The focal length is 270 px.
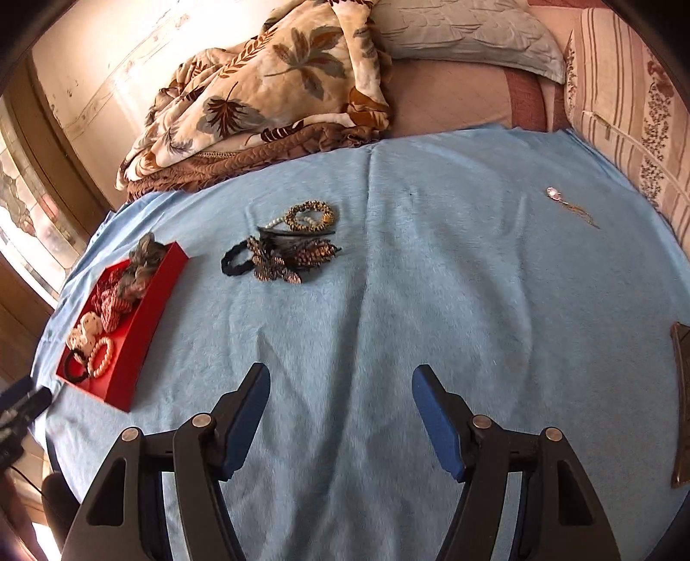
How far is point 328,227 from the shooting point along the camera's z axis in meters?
0.29

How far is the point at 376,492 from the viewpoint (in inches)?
5.05

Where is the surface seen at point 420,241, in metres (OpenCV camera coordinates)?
(0.077, -0.054, 0.242)

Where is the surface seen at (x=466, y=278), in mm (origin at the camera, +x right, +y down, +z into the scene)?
(105, -16, 203)

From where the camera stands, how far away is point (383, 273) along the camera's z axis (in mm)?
231

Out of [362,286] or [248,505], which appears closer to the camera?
[248,505]

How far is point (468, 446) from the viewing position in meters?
0.06

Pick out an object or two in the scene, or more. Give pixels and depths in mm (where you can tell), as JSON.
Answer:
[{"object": "red tray", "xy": [146, 311], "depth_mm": 256}, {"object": "black hair tie", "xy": [235, 258]}, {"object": "striped cushion", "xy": [625, 108]}, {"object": "small earring", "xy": [569, 205]}, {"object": "blue cloth", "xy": [431, 281], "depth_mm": 213}]

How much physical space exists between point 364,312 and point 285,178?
0.993 ft

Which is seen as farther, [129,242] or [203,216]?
[129,242]

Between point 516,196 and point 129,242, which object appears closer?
point 516,196

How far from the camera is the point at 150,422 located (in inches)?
7.46

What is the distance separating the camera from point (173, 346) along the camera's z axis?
0.24 meters

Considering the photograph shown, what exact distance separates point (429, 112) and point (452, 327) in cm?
43.5

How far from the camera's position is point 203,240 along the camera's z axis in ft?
1.17

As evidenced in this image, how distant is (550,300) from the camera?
166mm

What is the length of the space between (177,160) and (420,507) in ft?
2.30

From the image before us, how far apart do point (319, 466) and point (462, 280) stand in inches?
7.02
